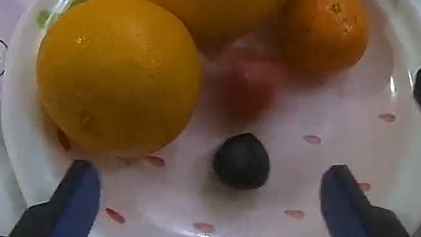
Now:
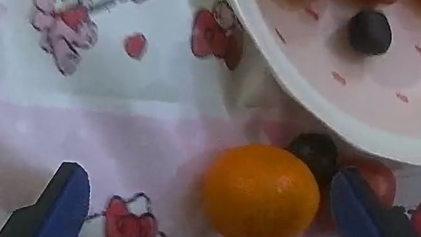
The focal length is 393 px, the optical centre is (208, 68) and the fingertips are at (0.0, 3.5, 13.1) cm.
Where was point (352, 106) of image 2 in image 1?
out of view
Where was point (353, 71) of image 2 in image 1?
[226, 210]
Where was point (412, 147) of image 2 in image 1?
out of view
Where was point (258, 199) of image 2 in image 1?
out of view
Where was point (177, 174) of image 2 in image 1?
out of view
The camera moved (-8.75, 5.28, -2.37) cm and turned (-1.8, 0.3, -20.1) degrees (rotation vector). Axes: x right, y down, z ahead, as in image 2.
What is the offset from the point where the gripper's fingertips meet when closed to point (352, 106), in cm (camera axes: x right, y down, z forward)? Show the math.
Same point in image 1: out of view, so can't triangulate
Estimated depth: about 17.5 cm
Right of the camera: about 6.7 cm
Down from the camera: about 1.8 cm
Offset = (right, down, depth) - fingertips = (6.7, 1.8, 17.5) - (0.0, 3.5, 13.1) = (6.7, -1.7, 4.4) cm
Between the fingers? no
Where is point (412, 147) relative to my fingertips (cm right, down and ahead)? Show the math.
Same point in image 1: out of view, so can't triangulate
Estimated depth: about 15.8 cm
Right of the camera: about 9.2 cm
Down from the camera: about 3.6 cm
Offset = (right, down, depth) - fingertips = (9.2, 3.6, 15.8) - (0.0, 3.5, 13.1) = (9.2, 0.1, 2.7) cm
Between the fingers? no
